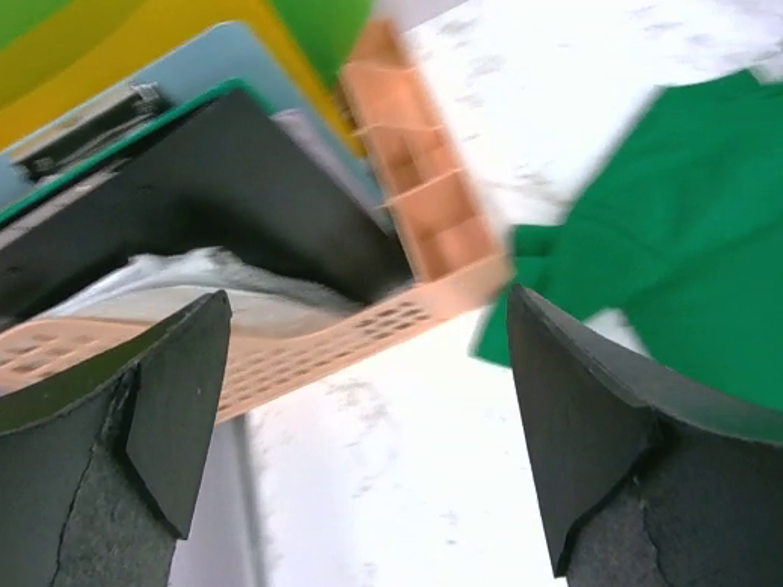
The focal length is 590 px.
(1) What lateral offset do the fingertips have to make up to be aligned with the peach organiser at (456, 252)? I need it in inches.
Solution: right by 3.1
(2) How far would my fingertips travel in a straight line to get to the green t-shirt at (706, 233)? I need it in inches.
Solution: 16.0
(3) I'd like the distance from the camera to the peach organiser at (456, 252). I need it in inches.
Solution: 21.2
